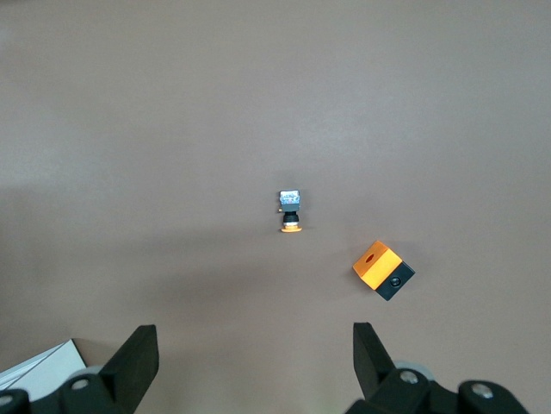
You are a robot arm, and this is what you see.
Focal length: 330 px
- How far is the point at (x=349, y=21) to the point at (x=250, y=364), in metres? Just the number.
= 0.683
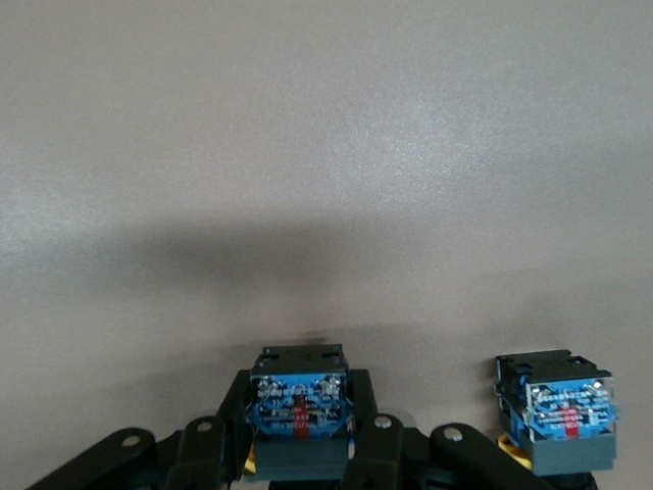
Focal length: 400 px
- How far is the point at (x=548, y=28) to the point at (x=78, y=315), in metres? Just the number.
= 0.227
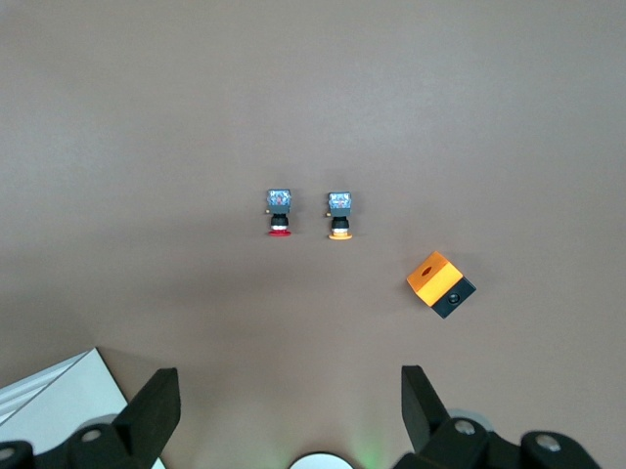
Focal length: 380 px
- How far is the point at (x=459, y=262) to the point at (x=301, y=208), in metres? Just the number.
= 0.287
